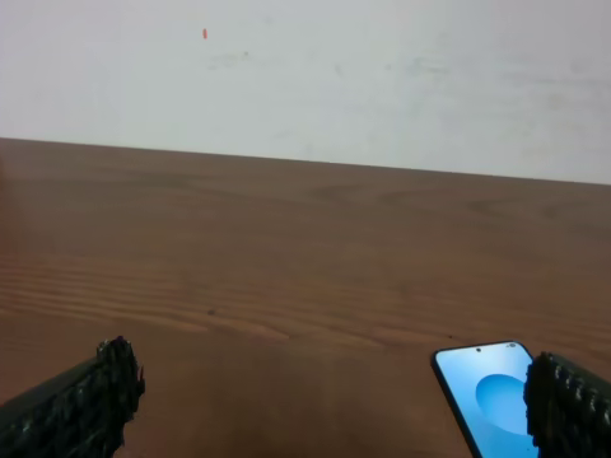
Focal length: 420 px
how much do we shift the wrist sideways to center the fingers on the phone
10.7 cm to the right.
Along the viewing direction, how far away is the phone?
29.8 cm.
